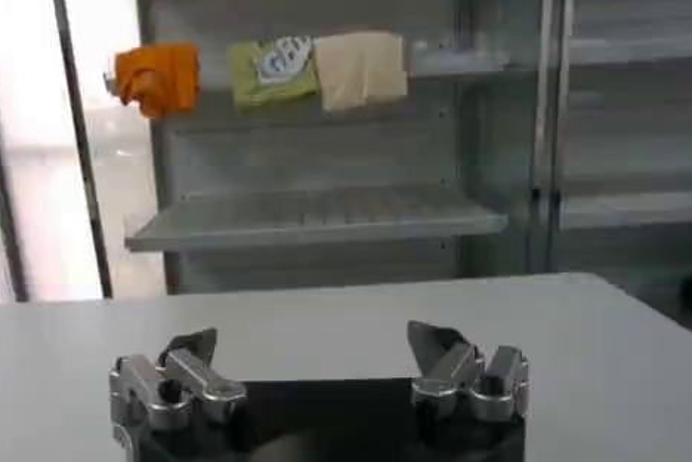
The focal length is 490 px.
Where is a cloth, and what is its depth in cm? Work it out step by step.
Location: (157, 68)
Endpoints: (115, 84), (196, 78)
Size in the image = √((196 - 115)² + (84 - 78)²) = 81 px
Real size ≈ 18.8 cm
Distance = focal length × real size / size in the image = 490 × 18.8 / 81 = 113.7 cm
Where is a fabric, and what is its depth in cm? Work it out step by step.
Location: (272, 68)
Endpoints: (231, 78), (313, 64)
Size in the image = √((313 - 231)² + (78 - 64)²) = 83 px
Real size ≈ 18.1 cm
Distance = focal length × real size / size in the image = 490 × 18.1 / 83 = 106.9 cm
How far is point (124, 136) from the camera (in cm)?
170.9
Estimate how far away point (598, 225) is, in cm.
111.8
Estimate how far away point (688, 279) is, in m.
1.43
